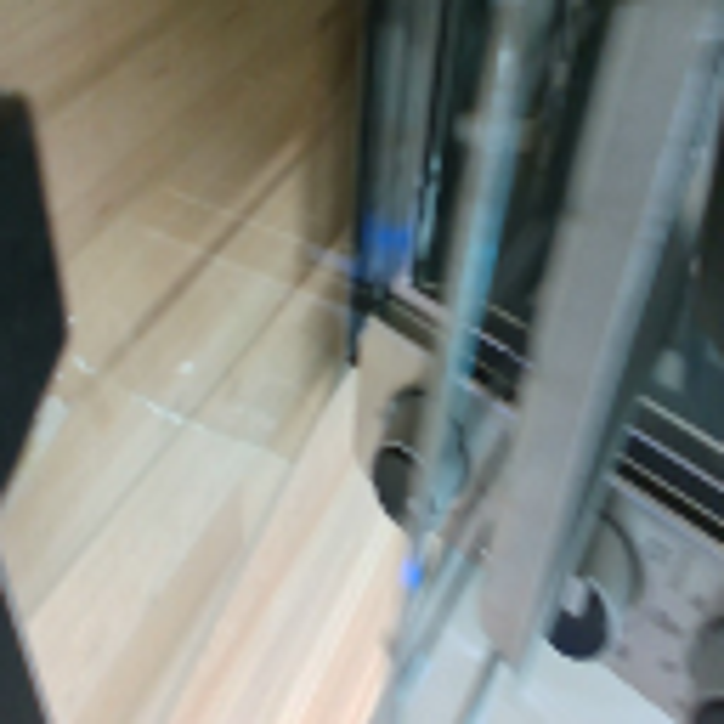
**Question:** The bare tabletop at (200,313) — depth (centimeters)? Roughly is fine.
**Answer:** About 20 cm.

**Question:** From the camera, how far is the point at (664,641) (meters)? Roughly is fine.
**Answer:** Approximately 0.26 m.

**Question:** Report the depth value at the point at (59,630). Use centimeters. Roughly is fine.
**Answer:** Depth: 19 cm.

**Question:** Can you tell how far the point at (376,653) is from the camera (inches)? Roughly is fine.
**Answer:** It's 23 in away.

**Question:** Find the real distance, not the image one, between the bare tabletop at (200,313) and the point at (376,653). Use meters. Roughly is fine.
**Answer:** It comes to 0.42 m.

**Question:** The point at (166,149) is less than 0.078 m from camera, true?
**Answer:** no

